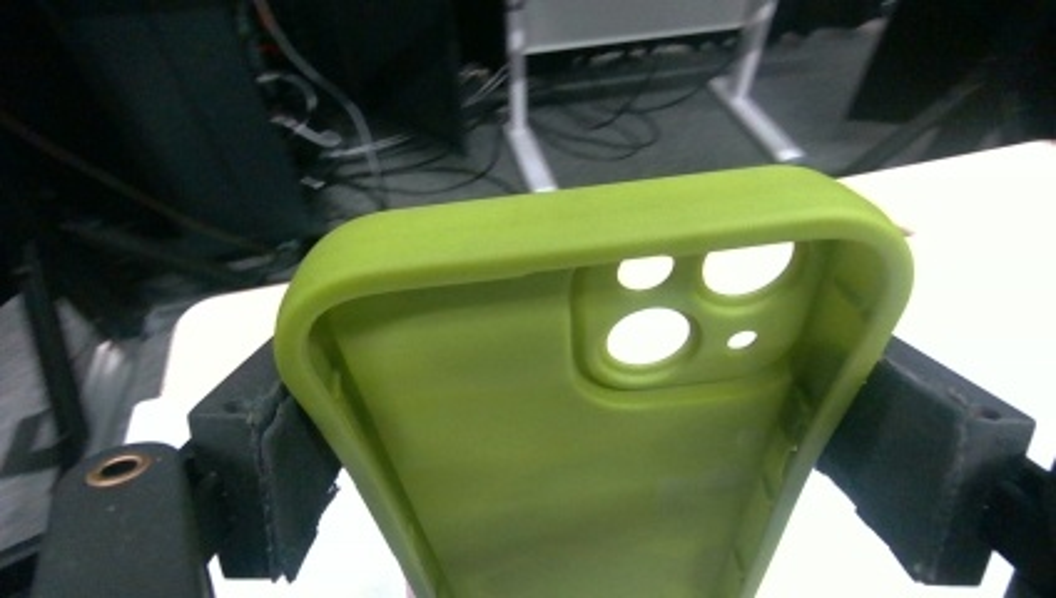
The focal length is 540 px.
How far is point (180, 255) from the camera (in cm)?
117.5
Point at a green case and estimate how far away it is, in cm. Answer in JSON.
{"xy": [569, 472], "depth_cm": 9.3}
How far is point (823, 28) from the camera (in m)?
2.14
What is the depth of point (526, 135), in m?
1.65
